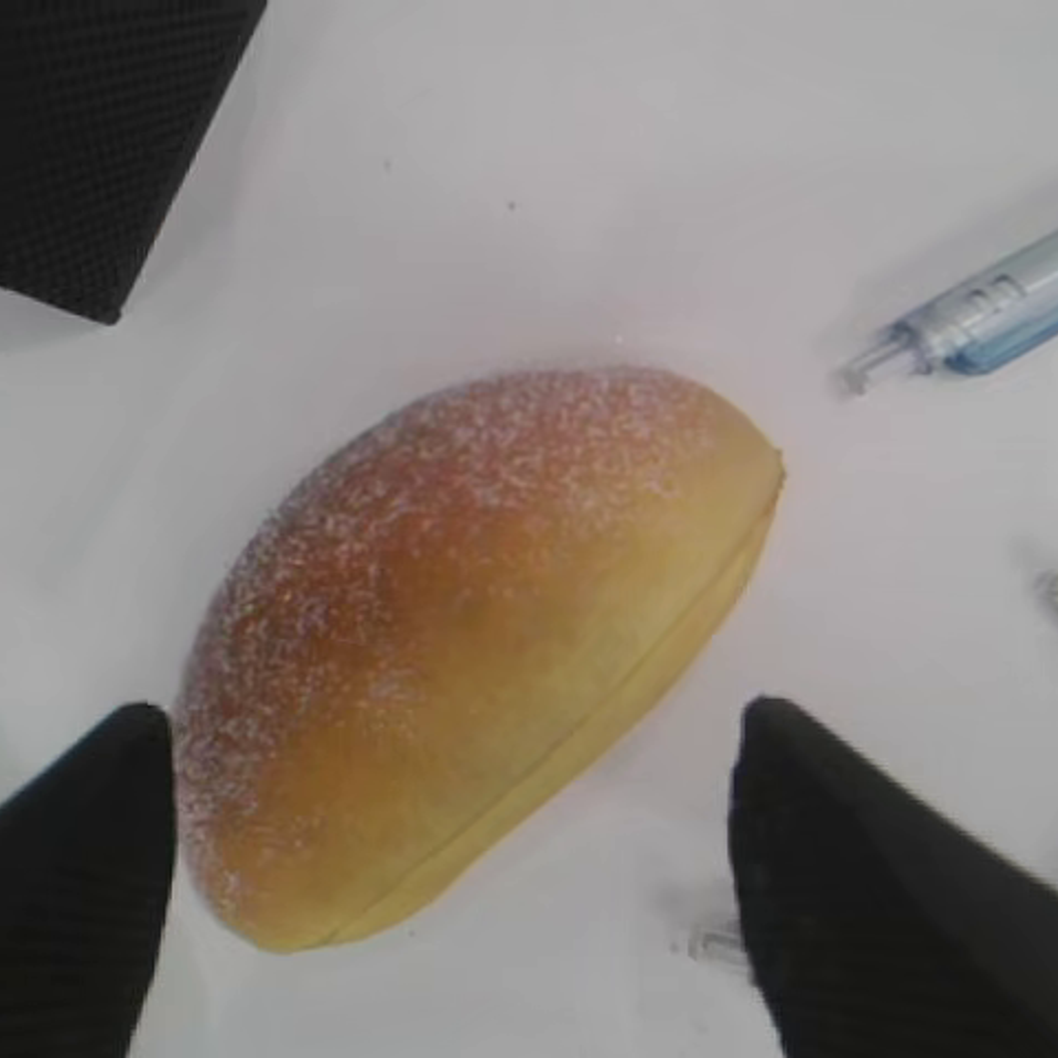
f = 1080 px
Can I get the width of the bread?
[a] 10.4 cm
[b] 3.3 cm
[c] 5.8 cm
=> c
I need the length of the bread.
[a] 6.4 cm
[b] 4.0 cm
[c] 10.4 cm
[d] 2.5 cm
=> c
